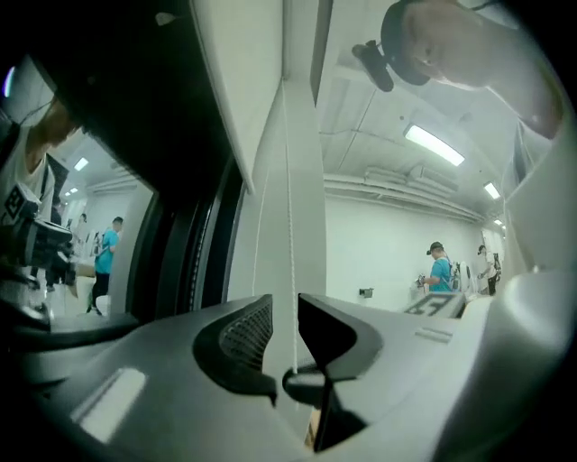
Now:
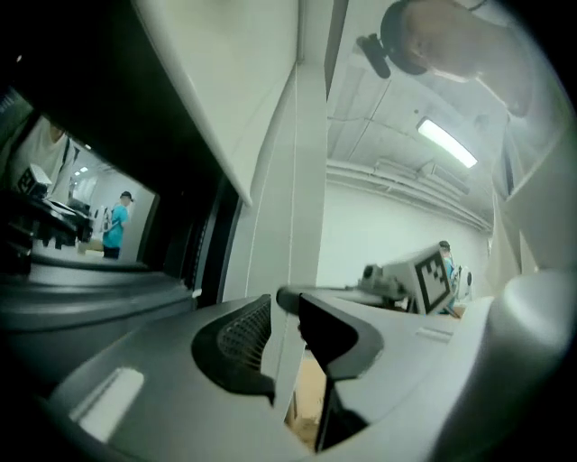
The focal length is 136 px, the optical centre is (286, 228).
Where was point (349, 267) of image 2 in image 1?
[346, 275]
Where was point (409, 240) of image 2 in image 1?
[405, 244]
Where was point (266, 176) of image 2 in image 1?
[260, 208]
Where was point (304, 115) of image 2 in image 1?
[295, 134]
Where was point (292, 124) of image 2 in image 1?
[283, 144]
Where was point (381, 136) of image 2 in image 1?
[369, 146]
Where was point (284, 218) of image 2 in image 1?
[284, 257]
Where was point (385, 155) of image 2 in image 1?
[373, 164]
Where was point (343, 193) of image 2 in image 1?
[335, 205]
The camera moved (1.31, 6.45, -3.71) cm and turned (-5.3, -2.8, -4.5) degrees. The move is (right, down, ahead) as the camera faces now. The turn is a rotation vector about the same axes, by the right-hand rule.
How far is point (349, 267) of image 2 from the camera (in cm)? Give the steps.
Same point in image 1: (346, 275)
Lens distortion: too large to triangulate
Estimated depth: about 192.6 cm
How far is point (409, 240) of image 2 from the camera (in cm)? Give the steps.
Same point in image 1: (405, 244)
Lens distortion: too large to triangulate
Estimated depth: about 201.3 cm
